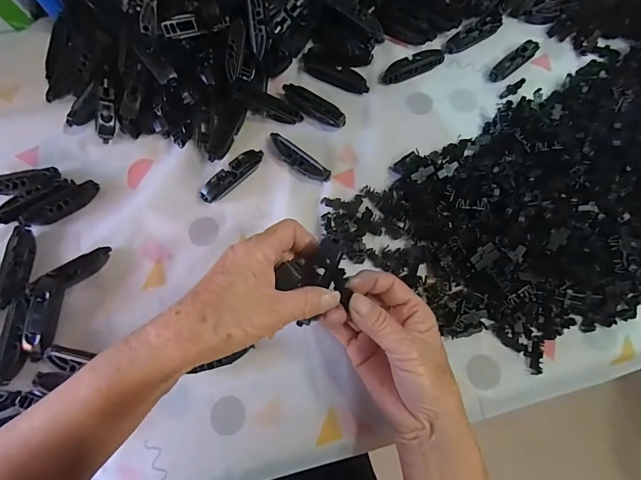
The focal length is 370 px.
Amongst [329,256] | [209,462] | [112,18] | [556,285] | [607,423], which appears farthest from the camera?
[607,423]

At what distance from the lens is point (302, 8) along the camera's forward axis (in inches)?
16.80

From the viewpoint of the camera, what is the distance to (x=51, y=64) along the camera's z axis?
42.3 centimetres

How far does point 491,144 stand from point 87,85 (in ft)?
1.480

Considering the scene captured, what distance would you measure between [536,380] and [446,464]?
14.0cm

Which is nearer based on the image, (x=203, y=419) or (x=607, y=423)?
(x=203, y=419)

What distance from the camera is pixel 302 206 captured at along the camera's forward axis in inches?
15.56

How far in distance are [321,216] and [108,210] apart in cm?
22.5

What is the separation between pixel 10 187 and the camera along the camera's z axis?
0.384 metres

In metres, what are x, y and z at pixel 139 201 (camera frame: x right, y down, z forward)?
(-0.193, -0.041, 0.394)

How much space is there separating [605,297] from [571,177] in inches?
4.80

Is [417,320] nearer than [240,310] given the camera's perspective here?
No

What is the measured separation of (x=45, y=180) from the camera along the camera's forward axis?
385mm

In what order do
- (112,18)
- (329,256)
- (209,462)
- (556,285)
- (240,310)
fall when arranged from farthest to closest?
1. (112,18)
2. (556,285)
3. (209,462)
4. (329,256)
5. (240,310)

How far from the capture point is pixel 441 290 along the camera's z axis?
368 millimetres

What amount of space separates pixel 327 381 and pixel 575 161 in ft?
1.075

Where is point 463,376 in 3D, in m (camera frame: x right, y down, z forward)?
(0.135, 0.129, 0.349)

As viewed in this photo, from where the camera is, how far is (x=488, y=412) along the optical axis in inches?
13.69

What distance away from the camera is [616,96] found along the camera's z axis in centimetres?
39.8

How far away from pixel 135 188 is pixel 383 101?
296 millimetres

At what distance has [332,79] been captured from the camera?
43.8 cm

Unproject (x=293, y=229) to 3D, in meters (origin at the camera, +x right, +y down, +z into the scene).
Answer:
(-0.020, -0.008, 0.276)

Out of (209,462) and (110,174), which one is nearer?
(209,462)
